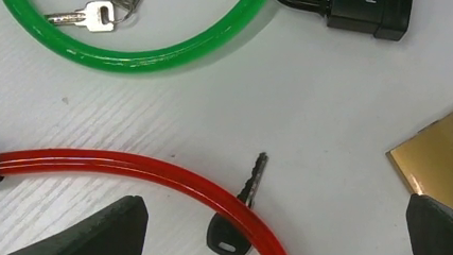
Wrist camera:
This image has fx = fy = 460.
Question: In this picture, how far from the camera is the key at (93,17)? (Unit: centimetres) Tell me briefly.
Answer: Depth: 27.1 cm.

Question: Is it a move to the right to line the TCP up with the key at (93,17)? Write 1 for yes and 0 for no.
Answer: 0

Question: How deep is the small padlock at (366,6) relative to the fingertips, in the gripper's pointing direction? (Unit: centimetres) Tell me briefly.
Answer: 15.7 cm.

Question: My fingers vs the small padlock at (366,6): how far apart, left to right? (Unit: centimetres) Answer in a sentence.
Answer: It's 5.2 cm right.

